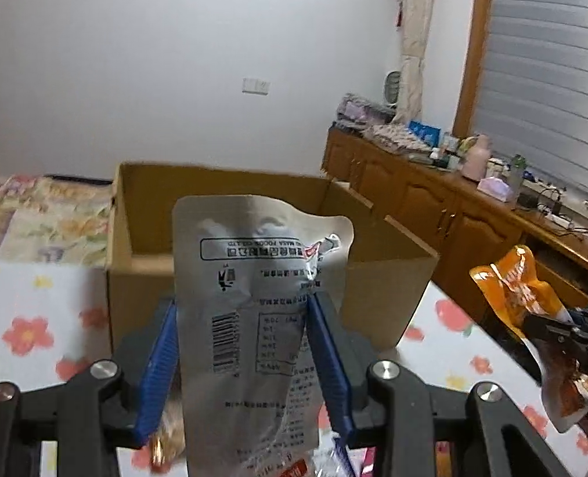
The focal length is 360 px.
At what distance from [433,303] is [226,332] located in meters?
0.456

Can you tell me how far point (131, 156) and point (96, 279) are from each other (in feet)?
5.844

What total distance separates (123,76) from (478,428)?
2.087 metres

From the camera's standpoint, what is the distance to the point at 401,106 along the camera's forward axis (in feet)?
6.747

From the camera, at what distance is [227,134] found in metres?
2.110

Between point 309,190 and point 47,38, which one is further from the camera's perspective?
point 47,38

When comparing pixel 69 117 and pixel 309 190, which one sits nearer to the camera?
pixel 309 190

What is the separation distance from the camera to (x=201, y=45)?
1.768 metres

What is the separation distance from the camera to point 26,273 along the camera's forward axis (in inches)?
13.03

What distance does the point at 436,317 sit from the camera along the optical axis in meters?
0.462

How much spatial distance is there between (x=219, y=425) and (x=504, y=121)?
6.846ft

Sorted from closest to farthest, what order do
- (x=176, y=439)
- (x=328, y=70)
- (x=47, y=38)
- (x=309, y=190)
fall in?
(x=176, y=439)
(x=309, y=190)
(x=47, y=38)
(x=328, y=70)

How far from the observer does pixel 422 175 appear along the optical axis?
65.70 inches

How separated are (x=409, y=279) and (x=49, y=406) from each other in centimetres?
31.8

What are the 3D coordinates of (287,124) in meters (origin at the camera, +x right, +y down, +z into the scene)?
(-0.032, -0.740, 2.250)

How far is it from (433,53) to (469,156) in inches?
32.29

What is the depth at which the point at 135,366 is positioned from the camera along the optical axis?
0.248 ft

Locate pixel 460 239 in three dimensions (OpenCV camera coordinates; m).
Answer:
(0.748, 0.016, 1.483)

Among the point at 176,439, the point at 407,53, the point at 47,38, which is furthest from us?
the point at 407,53

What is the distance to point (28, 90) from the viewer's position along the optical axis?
143.0cm

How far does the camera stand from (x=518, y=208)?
1.342m

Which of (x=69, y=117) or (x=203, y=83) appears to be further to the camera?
(x=203, y=83)

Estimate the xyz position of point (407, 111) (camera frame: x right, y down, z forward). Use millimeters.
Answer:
(722, -769, 2044)
